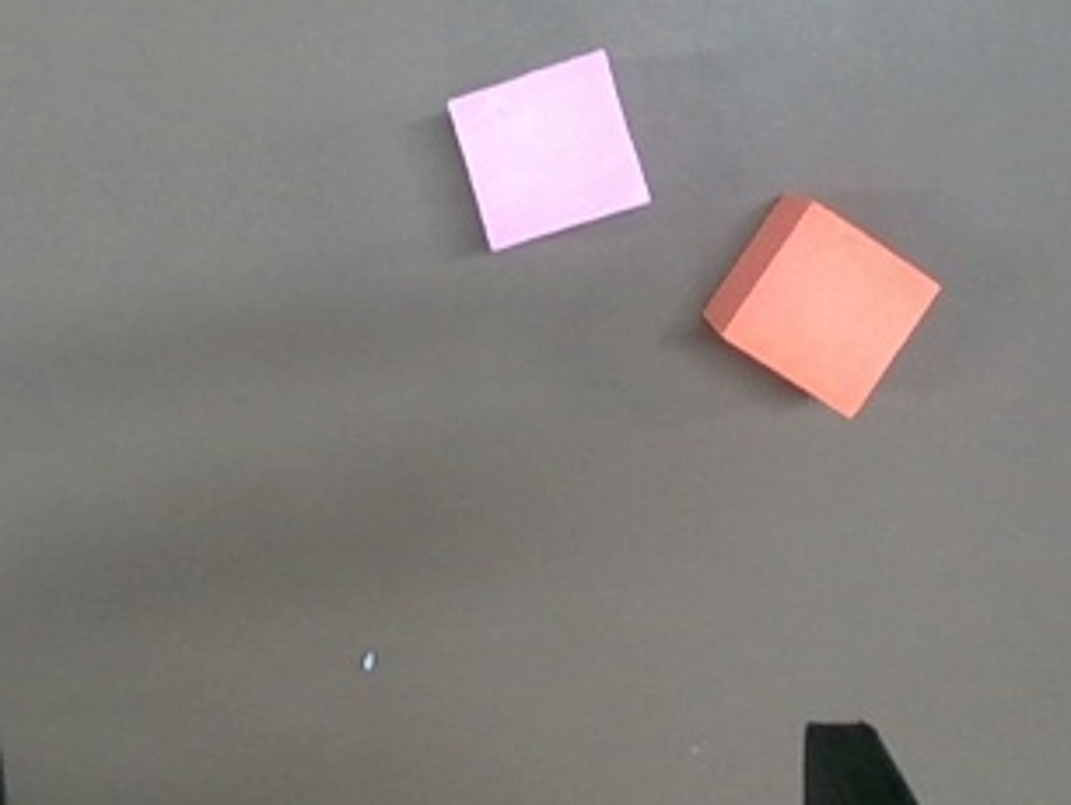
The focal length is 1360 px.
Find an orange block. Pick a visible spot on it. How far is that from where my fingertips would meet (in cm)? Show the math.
Where the fingertips would meet: pixel (405, 750), depth ≈ 16.4 cm
Orange block: pixel (817, 302), depth ≈ 51.2 cm
Ahead = object depth - fingertip depth = 51.2 - 16.4 = 34.8 cm
Right of the fingertips ≈ 13.2 cm
Down from the fingertips ≈ -4.3 cm
Straight-line distance = √(ahead² + right² + down²) = √(34.8² + 13.2² + (-4.3)²) = 37.5 cm
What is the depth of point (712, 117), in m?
0.566
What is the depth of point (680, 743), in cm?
58.9
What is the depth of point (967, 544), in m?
0.578
